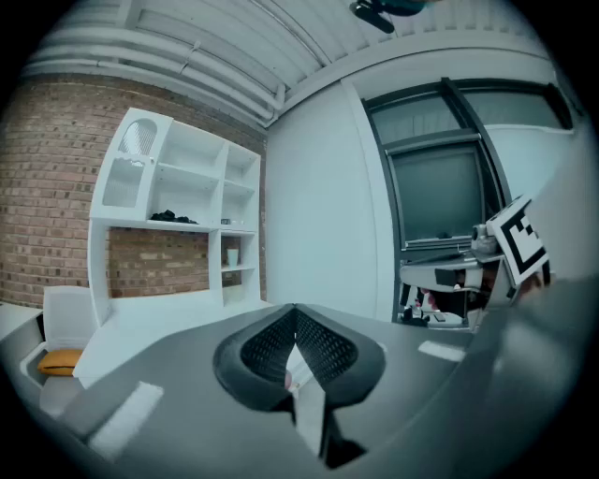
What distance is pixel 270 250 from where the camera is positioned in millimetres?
1432

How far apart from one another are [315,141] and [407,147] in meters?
0.796

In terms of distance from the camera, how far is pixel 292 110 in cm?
134.0

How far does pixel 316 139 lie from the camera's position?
1123 millimetres

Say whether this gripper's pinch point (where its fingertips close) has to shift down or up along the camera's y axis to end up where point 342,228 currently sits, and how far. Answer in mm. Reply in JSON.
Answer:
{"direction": "up", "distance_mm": 115}

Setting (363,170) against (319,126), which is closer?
(363,170)

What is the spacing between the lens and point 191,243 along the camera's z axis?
91.2 centimetres

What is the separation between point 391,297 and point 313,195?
3.041 ft

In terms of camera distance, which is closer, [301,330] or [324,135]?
[301,330]

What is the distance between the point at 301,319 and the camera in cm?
9.4

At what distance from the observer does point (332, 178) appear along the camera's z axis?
102.4 centimetres

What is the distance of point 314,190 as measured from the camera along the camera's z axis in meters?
1.128

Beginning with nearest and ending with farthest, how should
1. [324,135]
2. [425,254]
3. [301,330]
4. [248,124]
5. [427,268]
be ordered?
[301,330], [427,268], [425,254], [324,135], [248,124]

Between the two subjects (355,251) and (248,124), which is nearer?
(355,251)

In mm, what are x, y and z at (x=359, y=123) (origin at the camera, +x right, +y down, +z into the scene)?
(470, -873, 860)

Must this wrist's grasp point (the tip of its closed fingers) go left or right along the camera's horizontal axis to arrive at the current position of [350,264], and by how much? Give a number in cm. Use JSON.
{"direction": "right", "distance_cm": 34.6}

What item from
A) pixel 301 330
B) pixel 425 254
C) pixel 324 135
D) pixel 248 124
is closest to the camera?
pixel 301 330

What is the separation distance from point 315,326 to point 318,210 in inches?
41.65

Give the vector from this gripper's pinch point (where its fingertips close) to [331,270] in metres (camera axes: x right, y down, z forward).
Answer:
(0.236, 0.193, 0.896)

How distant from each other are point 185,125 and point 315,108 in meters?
1.198

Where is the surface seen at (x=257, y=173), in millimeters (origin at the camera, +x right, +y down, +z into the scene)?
(-332, -523, 1071)

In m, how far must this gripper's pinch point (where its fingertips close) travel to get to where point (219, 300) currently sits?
0.901

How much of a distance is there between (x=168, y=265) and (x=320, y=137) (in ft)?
5.187

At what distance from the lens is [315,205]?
1.112 m

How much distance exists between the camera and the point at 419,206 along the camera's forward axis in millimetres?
860

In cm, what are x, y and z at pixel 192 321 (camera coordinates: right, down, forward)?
(-54.9, 43.6, 56.4)

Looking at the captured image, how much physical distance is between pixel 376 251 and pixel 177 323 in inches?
46.80
